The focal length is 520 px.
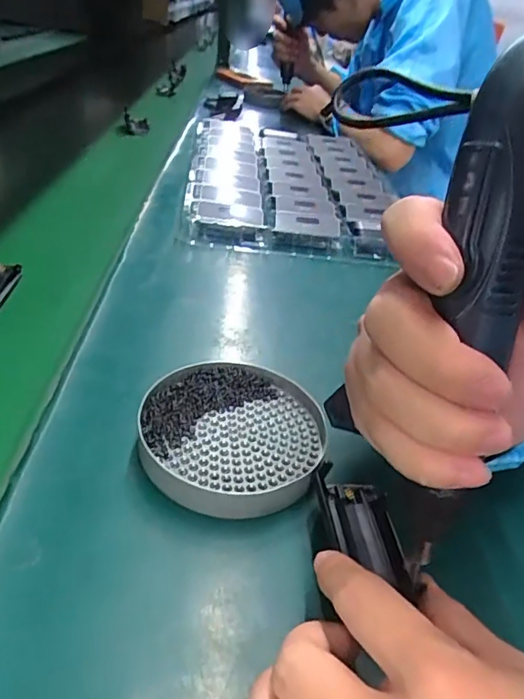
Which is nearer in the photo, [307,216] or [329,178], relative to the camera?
[307,216]

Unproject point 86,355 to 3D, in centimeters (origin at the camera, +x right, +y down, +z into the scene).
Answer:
(-12.4, 0.4, 37.0)

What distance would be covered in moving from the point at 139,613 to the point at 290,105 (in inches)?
44.79

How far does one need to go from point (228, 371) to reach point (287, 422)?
2.20 inches

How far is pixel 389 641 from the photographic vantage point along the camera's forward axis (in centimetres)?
17.7

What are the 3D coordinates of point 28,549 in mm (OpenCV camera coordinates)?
(-110, 95, 247)

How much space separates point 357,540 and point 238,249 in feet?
1.222

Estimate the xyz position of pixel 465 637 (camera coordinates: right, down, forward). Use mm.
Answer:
(84, 120, 217)

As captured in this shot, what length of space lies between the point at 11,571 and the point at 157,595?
67mm

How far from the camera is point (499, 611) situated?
29.1 cm

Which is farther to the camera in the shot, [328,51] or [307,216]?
[328,51]

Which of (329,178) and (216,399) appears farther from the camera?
(329,178)

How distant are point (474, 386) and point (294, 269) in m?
0.398

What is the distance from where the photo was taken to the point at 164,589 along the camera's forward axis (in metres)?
0.250

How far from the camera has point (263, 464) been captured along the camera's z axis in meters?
0.307

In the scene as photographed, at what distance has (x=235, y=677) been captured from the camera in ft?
0.724

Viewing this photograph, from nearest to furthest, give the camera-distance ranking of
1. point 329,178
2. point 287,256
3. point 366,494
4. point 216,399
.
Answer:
point 366,494
point 216,399
point 287,256
point 329,178

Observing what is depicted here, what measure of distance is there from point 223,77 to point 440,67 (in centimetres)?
71.6

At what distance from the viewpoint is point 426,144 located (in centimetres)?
93.6

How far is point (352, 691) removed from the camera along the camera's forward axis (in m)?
0.177

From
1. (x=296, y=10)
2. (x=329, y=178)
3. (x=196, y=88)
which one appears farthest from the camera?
(x=196, y=88)

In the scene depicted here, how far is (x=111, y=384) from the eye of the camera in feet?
1.162

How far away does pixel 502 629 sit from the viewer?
285 millimetres
